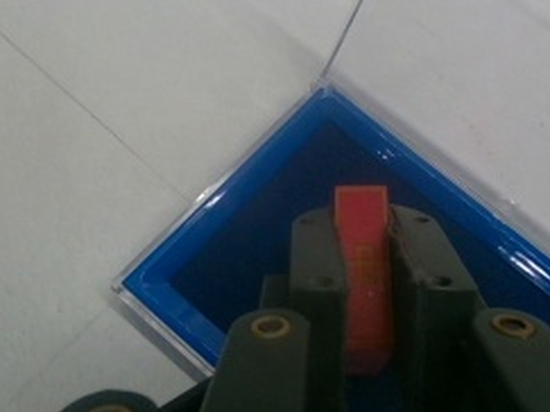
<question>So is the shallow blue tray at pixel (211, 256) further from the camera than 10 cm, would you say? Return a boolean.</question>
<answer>true</answer>
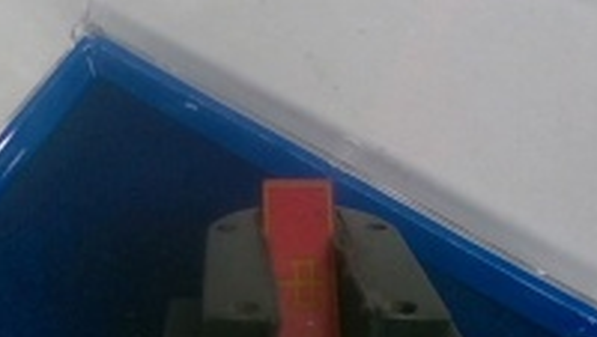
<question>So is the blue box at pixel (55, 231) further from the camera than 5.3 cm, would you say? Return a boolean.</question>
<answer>true</answer>
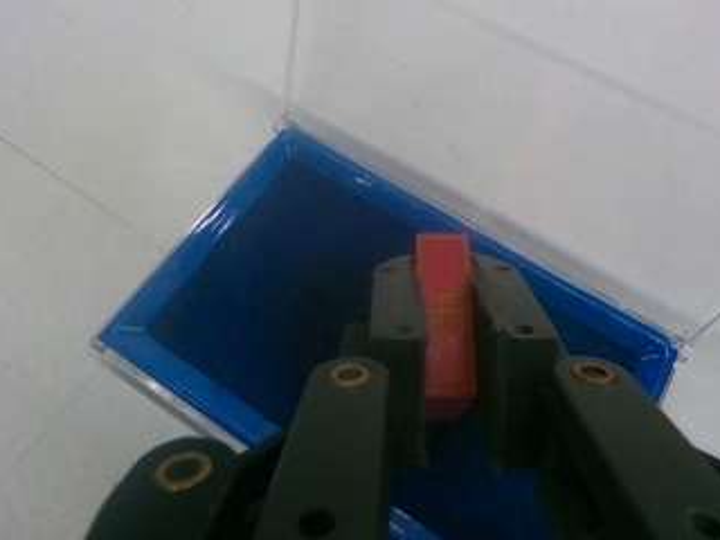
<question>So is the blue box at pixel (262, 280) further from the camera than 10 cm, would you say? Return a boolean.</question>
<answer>true</answer>
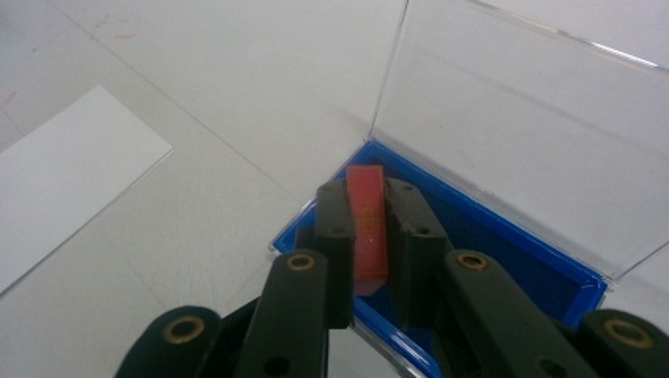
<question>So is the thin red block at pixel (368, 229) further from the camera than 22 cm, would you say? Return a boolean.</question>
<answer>false</answer>
